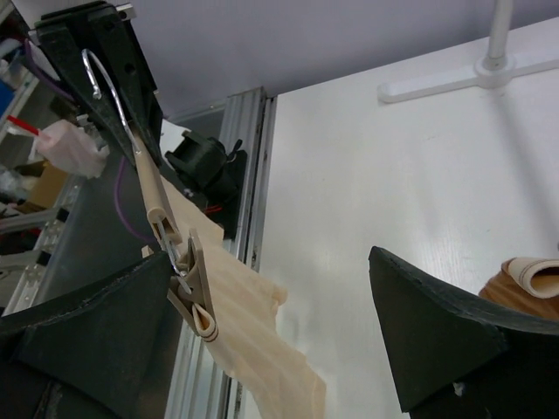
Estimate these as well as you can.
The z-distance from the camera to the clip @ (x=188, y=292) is 16 cm.
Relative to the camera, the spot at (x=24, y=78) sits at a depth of 199 cm.
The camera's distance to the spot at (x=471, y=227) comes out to 47 cm.
